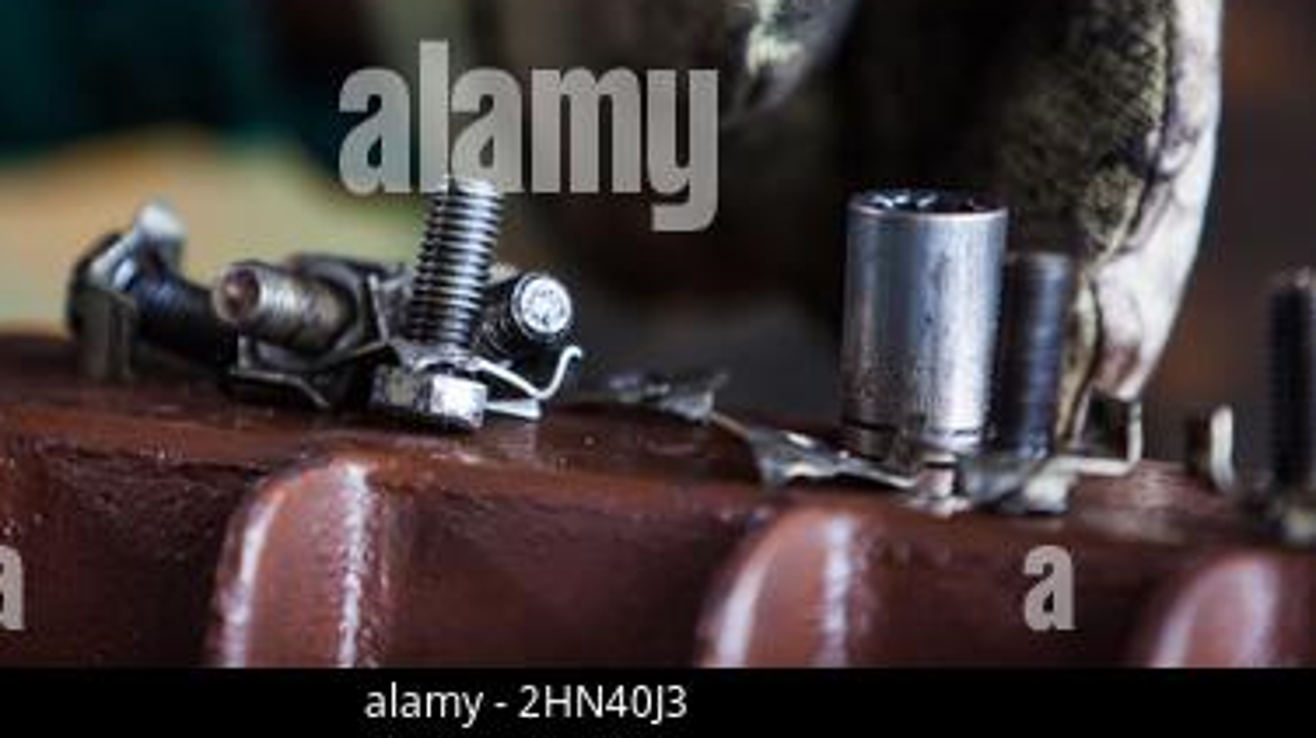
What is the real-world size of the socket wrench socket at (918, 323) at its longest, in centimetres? Roughly 3.5 cm
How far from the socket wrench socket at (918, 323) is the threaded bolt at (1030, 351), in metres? Roughly 0.018 m
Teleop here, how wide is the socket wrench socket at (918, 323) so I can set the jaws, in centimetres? Roughly 2.0 cm
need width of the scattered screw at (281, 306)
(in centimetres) Roughly 1.0 cm
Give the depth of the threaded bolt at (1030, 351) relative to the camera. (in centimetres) Roughly 47.6 cm
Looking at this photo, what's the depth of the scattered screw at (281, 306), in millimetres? Roughly 495 mm
